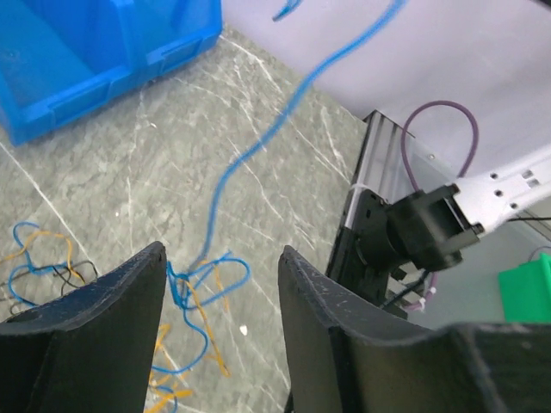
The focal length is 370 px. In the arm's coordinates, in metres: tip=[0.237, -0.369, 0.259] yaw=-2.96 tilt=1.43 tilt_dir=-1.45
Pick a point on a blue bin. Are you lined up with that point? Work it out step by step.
Blue bin: pixel (41, 58)
Going straight down, the gripper lands at: (125, 349)
Error right in the picture ≈ -0.148 m
Error up in the picture ≈ 0.307 m
Picture right, in the arm's axes = (cos(yaw), sin(yaw)) = (cos(-2.96), sin(-2.96)) = (-0.984, -0.181)
Picture up, in the arm's axes = (-sin(yaw), cos(yaw)) = (0.181, -0.984)
Move = error right × picture right + error up × picture up = -0.148 × (-0.984, -0.181) + 0.307 × (0.181, -0.984) = (0.201, -0.275) m
Goal = tip + move = (0.237, -0.369) + (0.201, -0.275) = (0.438, -0.644) m
Length of the move = √(0.201² + (-0.275)²) = 0.341 m
Lined up (within 0.02 m)? 0.341 ≥ 0.02, so no
